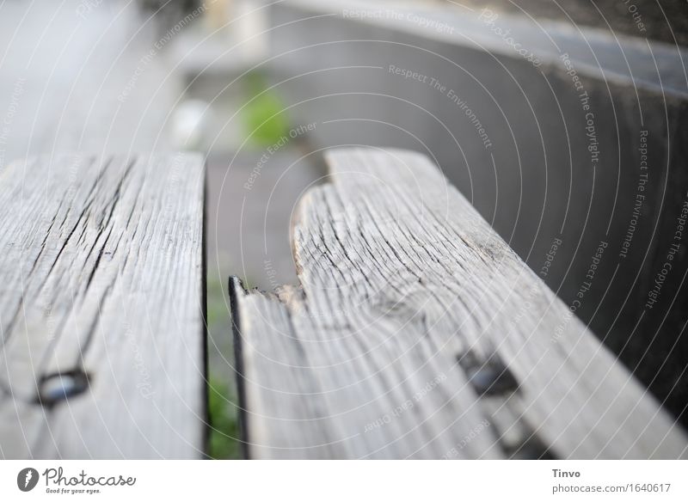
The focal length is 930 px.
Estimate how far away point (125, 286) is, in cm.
37.6
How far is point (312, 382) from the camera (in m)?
0.353
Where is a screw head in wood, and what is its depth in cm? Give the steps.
Pixel: (61, 386)
Edge pixels: (38, 394), (88, 376)
Apparent size = sqrt((88 - 38)^2 + (394 - 376)^2) = 53 px
True size ≈ 2.0 cm
Depth = focal length * true size / apparent size = 930 * 2.0 / 53 = 35.1 cm
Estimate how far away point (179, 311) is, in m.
0.369
